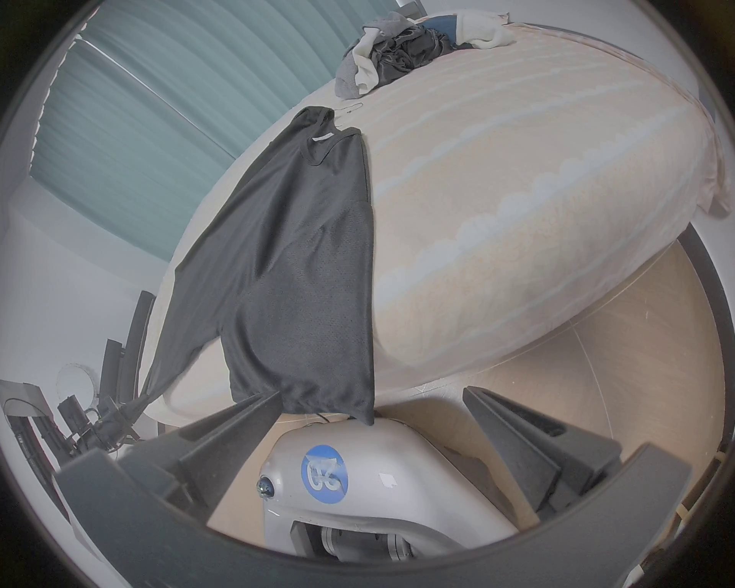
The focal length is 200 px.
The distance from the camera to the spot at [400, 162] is 14.8 cm.
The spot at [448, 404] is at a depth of 43.9 cm.
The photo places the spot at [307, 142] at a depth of 25.4 cm.
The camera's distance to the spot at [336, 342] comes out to 13.1 cm.
